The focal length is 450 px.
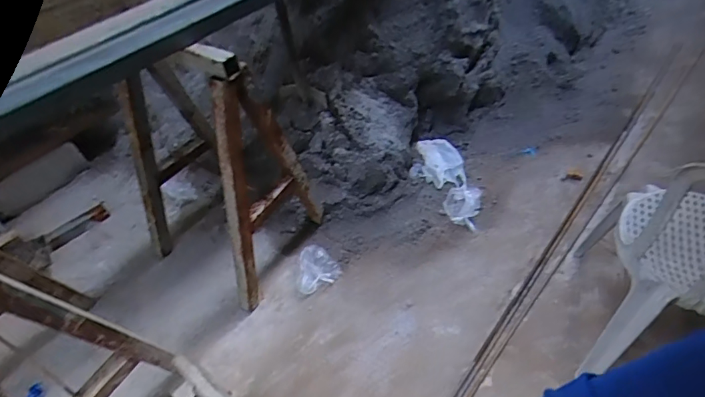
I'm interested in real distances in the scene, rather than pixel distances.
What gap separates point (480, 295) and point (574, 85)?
128.1cm

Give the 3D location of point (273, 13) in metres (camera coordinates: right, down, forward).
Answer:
(-0.313, -0.735, 1.768)

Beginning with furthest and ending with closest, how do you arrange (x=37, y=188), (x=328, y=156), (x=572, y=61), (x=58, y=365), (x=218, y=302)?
1. (x=572, y=61)
2. (x=37, y=188)
3. (x=328, y=156)
4. (x=218, y=302)
5. (x=58, y=365)

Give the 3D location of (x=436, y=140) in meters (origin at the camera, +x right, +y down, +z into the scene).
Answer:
(0.389, -0.268, 2.040)

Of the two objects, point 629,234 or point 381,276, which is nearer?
point 629,234

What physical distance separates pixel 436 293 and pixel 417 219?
1.081 feet

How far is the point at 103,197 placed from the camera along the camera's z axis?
2060mm

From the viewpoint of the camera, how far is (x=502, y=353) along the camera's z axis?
140.2cm

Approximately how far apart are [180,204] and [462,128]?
4.320ft

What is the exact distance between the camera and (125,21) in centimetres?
119.3

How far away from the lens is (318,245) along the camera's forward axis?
1.694m

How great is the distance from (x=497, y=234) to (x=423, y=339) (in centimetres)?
53.1

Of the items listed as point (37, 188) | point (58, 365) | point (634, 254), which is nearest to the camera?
point (634, 254)

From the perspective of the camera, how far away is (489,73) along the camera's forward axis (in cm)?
199.8

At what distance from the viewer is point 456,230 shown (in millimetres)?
1734

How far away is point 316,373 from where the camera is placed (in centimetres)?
139.3

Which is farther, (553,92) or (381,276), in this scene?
(553,92)

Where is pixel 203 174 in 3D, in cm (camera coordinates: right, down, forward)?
(-65.0, -10.7, 196.0)

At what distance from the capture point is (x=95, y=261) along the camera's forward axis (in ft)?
5.640

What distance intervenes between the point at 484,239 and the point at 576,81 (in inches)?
42.16

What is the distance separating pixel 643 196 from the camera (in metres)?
1.232

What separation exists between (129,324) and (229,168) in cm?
72.8

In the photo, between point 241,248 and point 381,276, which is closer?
point 241,248
